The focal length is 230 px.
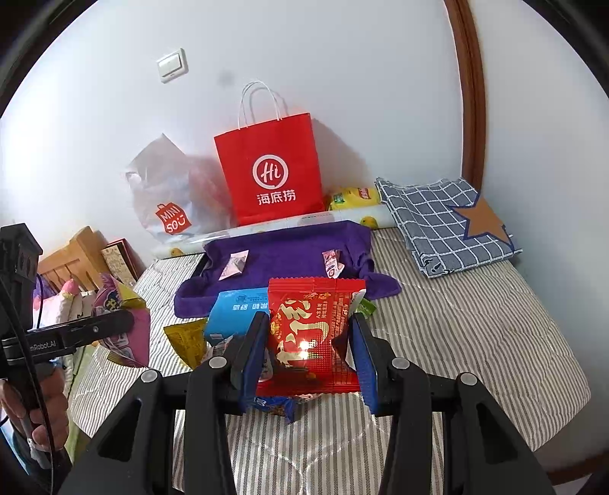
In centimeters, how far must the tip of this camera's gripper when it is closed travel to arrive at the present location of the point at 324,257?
31.8

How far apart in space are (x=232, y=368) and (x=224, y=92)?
63.7cm

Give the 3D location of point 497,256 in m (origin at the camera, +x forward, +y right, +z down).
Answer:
(0.349, 0.365, -0.006)

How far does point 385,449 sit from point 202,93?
2.560 ft

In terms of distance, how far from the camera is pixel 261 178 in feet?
1.70

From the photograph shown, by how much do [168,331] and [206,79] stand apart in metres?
0.59

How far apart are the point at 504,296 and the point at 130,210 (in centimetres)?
108.1

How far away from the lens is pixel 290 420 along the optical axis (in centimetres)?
21.5

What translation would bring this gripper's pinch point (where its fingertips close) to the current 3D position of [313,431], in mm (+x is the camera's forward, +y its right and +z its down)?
(78, 3, 151)

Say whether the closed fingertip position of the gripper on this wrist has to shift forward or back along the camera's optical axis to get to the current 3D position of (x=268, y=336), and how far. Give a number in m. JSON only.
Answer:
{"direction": "back", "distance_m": 0.024}

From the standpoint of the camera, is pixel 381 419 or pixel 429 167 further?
pixel 429 167

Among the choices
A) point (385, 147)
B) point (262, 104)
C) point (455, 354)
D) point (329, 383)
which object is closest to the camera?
point (329, 383)

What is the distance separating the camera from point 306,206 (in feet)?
1.82

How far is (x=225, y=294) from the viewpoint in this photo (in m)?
0.33

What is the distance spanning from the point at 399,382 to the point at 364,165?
2.036ft

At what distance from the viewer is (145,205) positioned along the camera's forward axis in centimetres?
49.5

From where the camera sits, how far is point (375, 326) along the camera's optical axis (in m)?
0.31

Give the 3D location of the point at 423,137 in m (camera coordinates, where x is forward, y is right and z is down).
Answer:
(0.535, 0.316, -0.339)

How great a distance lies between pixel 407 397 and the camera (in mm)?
59

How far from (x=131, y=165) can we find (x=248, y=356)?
0.56m

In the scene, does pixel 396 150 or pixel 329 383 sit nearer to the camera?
pixel 329 383

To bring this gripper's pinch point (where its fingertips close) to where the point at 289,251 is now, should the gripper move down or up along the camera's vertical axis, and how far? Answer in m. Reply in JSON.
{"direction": "up", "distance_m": 0.053}

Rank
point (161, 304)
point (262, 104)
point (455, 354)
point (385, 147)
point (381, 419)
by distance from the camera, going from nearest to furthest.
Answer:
point (381, 419)
point (455, 354)
point (161, 304)
point (262, 104)
point (385, 147)

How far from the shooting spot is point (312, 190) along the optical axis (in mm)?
529

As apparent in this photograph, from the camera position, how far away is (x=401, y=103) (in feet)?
1.58

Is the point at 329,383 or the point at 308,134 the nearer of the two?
the point at 329,383

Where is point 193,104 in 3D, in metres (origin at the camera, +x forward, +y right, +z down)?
(0.472, -0.311, -0.414)
